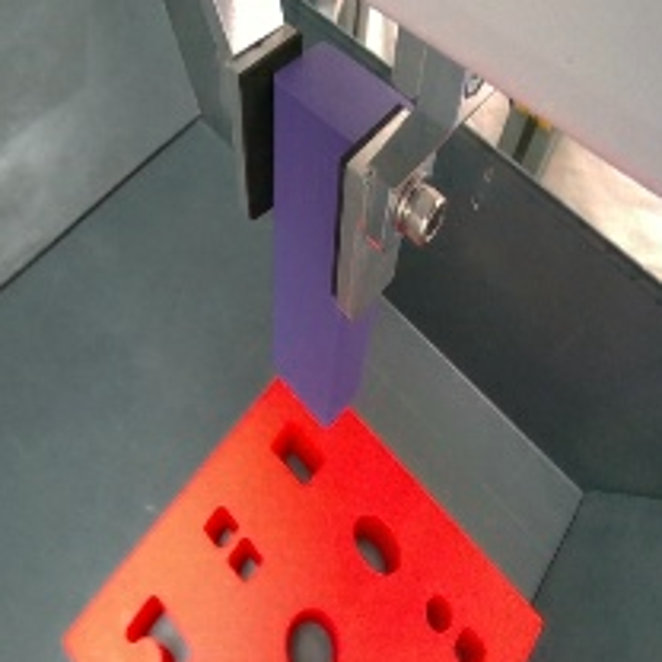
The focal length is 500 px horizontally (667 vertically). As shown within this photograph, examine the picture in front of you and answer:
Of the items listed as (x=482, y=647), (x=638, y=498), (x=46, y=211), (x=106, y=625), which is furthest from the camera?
(x=46, y=211)

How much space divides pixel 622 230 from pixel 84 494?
45.8cm

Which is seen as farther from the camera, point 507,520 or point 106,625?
point 507,520

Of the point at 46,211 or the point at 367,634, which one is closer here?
the point at 367,634

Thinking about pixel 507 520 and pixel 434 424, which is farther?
pixel 434 424

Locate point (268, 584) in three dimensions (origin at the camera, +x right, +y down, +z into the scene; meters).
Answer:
(-0.043, 0.131, 0.340)

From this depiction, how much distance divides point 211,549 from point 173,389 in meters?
0.136

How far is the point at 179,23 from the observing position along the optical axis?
0.540 m

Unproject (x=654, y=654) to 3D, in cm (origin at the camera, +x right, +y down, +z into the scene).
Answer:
(20.6, 15.5, 33.4)

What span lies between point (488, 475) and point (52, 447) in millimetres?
378

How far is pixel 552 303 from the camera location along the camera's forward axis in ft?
1.288

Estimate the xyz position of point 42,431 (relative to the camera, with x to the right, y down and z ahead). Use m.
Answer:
(-0.253, 0.066, 0.415)

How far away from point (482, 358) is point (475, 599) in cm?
16.4

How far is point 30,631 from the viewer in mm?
355

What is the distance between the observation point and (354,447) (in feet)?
1.261

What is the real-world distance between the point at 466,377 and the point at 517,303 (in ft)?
0.271

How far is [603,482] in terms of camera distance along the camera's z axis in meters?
0.424

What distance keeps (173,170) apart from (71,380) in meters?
0.209

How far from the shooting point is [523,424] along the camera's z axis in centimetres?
45.4

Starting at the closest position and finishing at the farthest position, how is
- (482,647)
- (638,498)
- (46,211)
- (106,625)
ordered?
(106,625)
(482,647)
(638,498)
(46,211)

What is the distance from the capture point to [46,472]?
0.401 m

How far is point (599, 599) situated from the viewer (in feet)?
1.224

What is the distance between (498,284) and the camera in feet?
1.369
